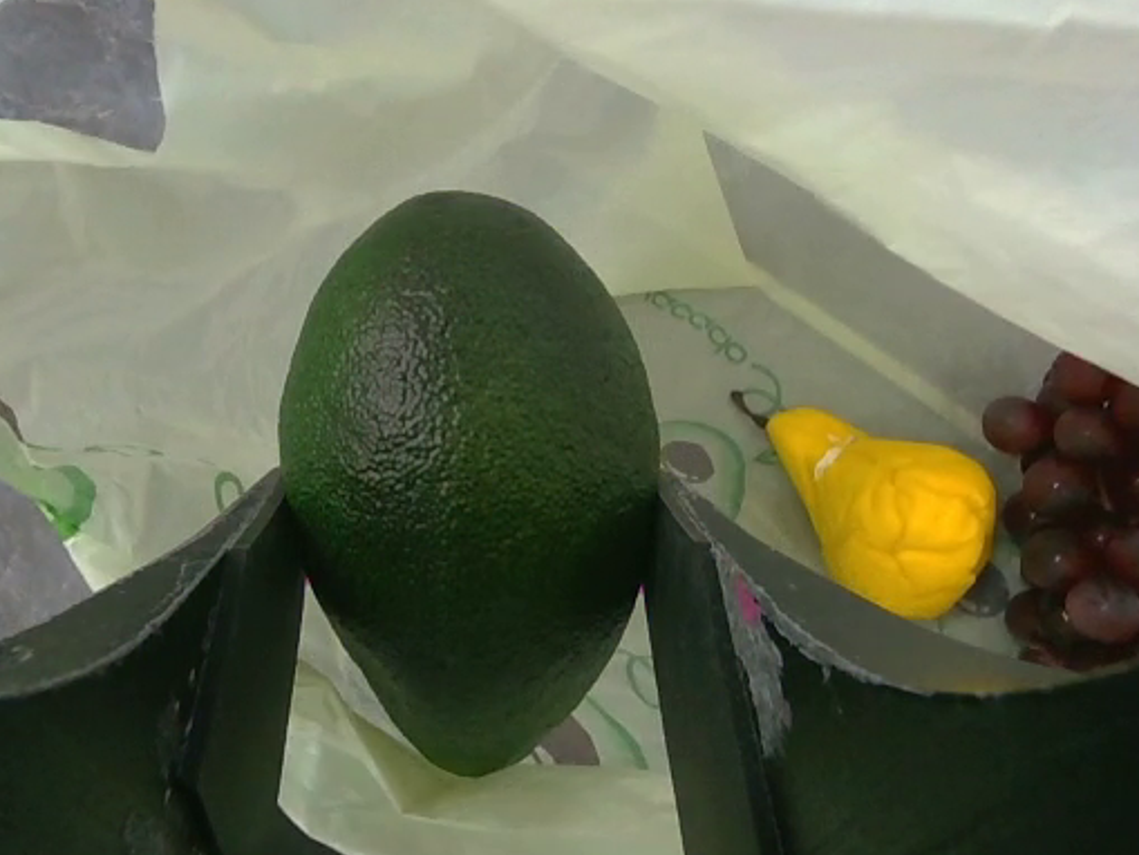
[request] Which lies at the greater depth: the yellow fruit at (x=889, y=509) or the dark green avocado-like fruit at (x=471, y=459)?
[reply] The yellow fruit
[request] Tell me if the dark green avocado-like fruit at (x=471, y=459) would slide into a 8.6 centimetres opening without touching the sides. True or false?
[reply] True
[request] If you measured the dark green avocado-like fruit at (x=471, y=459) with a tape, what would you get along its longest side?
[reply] Roughly 8.5 centimetres
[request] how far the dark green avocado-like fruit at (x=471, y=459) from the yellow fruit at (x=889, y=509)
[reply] Roughly 22.5 centimetres
